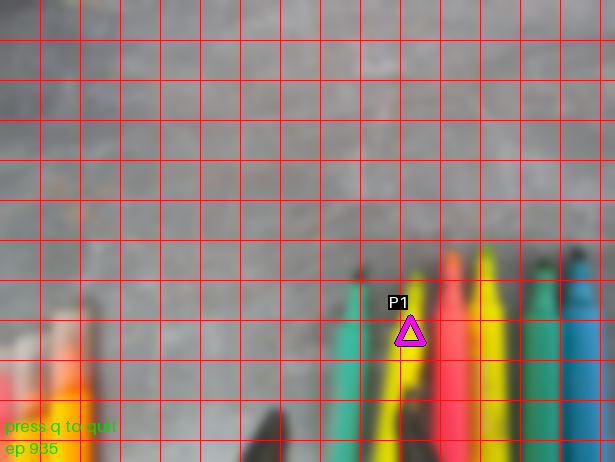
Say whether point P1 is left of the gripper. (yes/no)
no
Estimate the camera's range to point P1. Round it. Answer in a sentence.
I'd estimate 15 centimeters.
